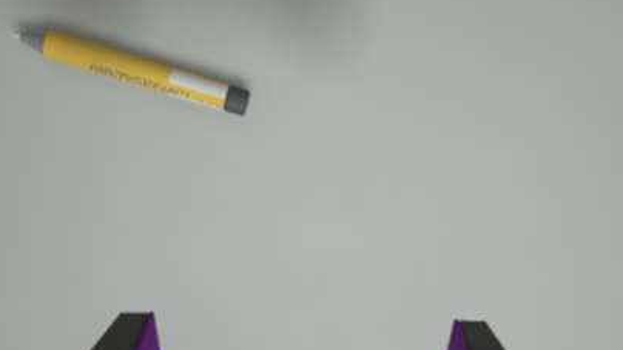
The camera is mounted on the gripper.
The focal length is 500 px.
### I'm trying to figure out if the marker at pixel (138,71) or point (261,230) is closer to the camera. Which?
the marker at pixel (138,71)

### I'm trying to figure out if point (57,346) or point (17,53) is closer to the camera. Which?
point (17,53)

### I'm trying to figure out if point (443,228) or point (301,73) is closer to the camera. Which?
point (301,73)

